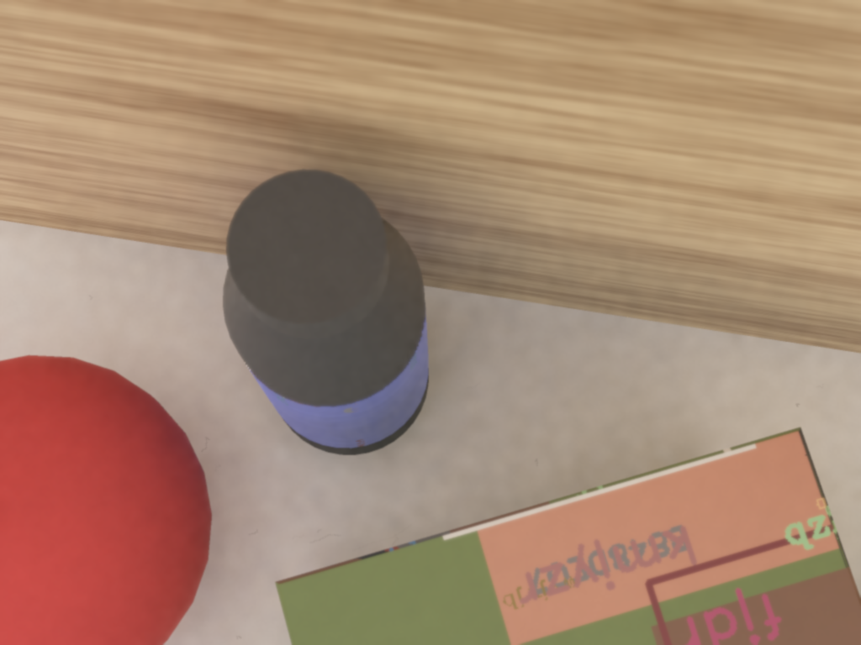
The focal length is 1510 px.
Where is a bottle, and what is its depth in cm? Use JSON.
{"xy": [327, 311], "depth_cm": 28.0}
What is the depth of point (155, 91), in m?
0.30
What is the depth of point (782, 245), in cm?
33.0
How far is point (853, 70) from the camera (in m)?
0.24
